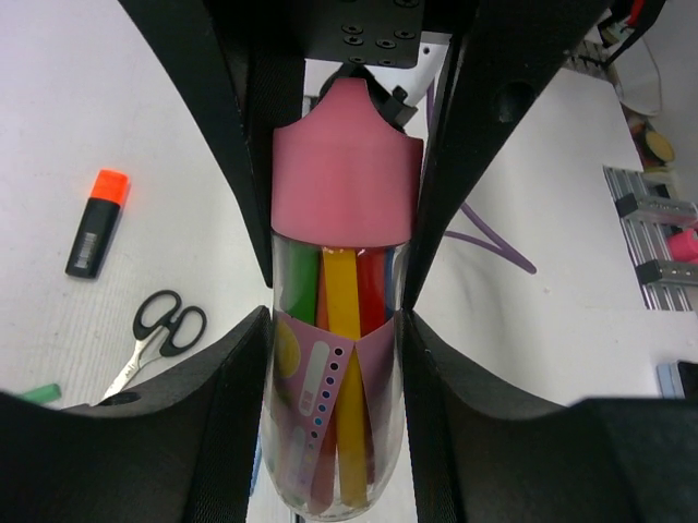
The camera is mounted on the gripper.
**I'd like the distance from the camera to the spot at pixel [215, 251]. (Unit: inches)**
approx. 16.6 inches

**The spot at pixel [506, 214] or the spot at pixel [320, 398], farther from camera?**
the spot at pixel [506, 214]

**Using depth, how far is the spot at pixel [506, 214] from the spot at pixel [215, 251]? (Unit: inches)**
approx. 15.1 inches

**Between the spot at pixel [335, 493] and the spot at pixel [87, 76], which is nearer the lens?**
the spot at pixel [335, 493]

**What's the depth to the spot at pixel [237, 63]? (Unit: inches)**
approx. 3.6 inches

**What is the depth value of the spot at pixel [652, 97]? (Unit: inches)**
approx. 82.9 inches

